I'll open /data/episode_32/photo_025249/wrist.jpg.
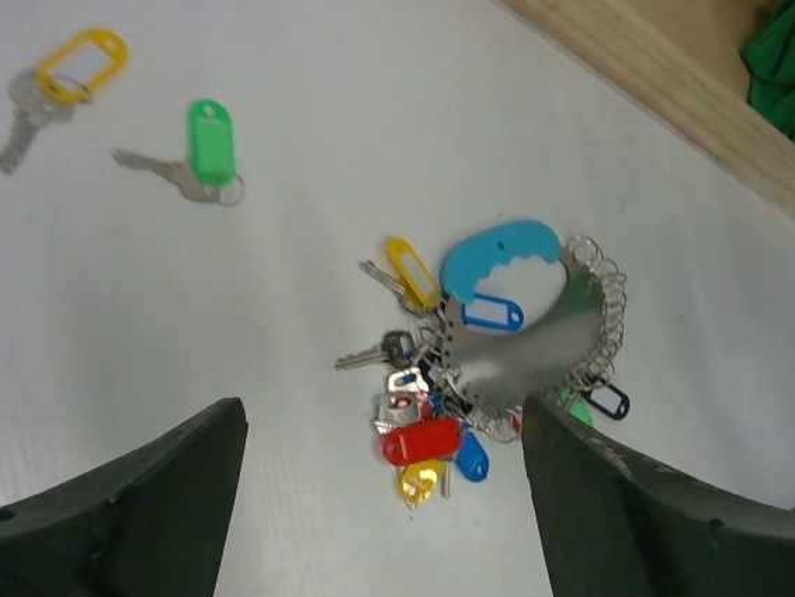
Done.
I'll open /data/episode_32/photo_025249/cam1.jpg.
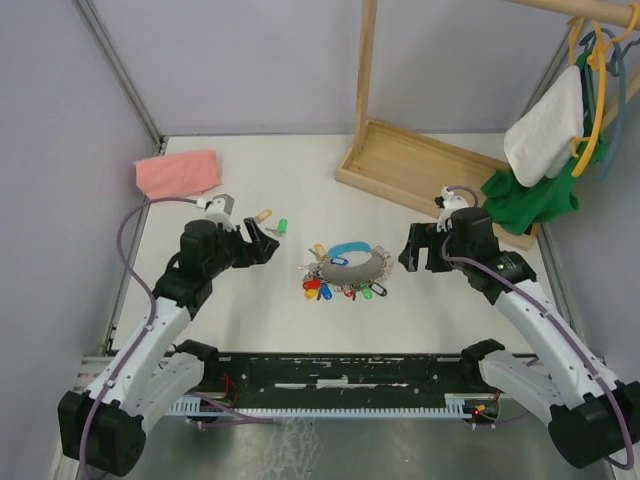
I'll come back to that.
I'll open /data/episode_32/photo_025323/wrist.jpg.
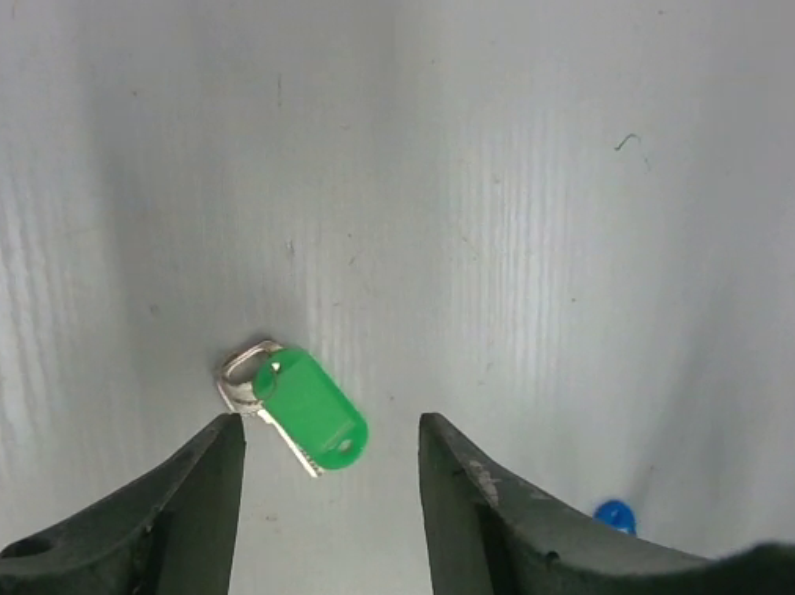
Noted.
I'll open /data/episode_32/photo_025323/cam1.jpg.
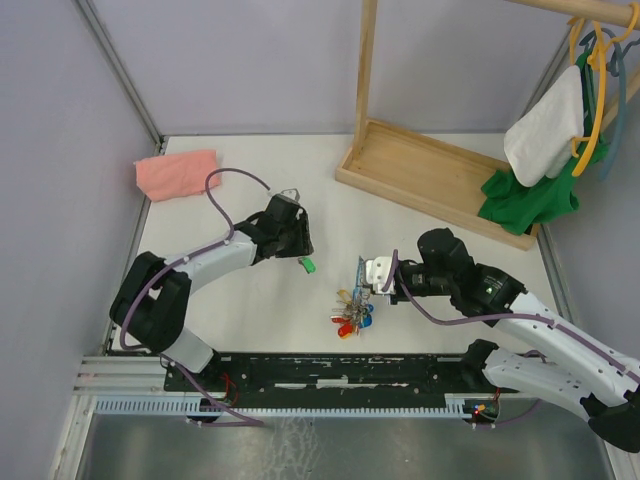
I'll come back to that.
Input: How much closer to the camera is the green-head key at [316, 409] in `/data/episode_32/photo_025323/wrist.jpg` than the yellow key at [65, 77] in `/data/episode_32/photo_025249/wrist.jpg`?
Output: 5.9 centimeters.
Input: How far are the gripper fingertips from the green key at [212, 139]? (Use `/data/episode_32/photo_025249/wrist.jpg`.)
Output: About 20.2 centimeters.
